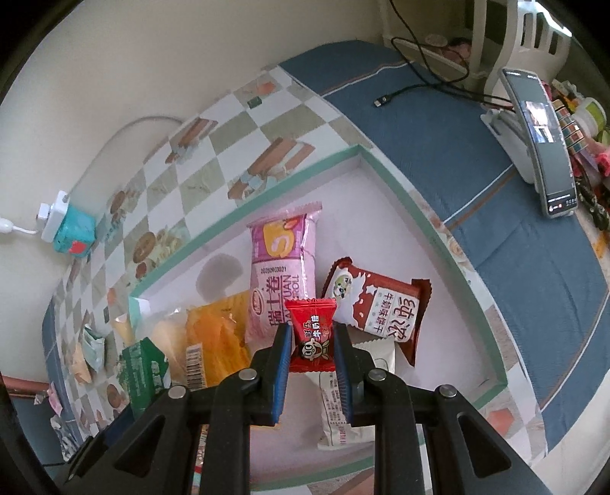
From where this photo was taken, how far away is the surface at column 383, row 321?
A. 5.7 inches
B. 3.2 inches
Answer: A
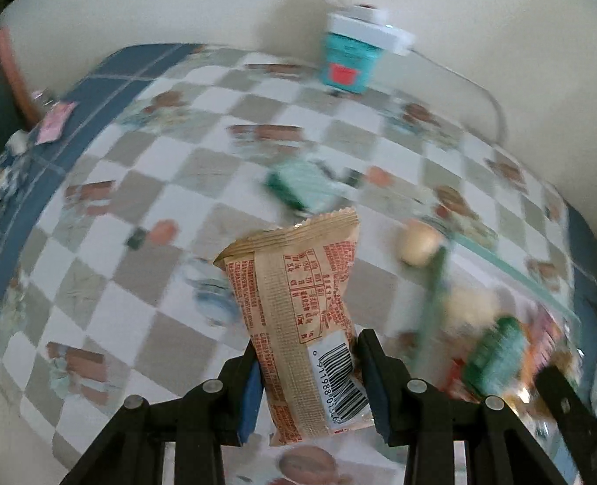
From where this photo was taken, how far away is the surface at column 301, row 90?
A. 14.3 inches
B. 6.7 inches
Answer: A
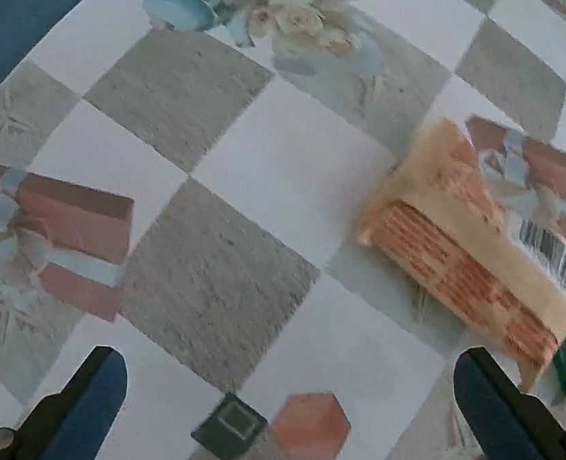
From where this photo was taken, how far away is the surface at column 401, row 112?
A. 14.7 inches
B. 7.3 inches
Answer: B
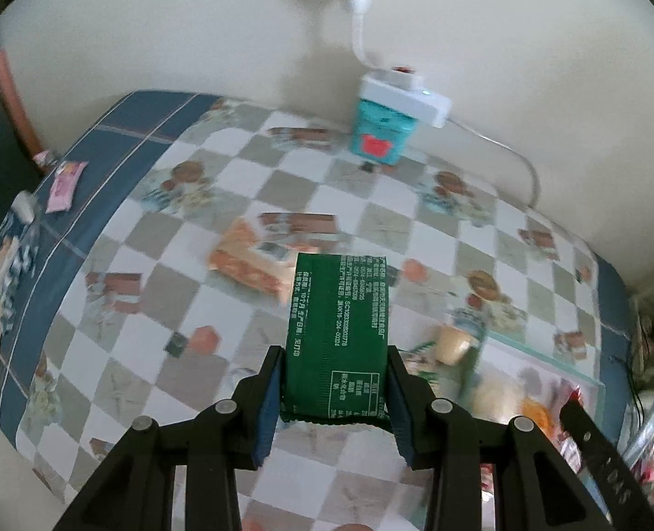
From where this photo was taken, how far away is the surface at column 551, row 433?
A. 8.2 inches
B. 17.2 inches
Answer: A
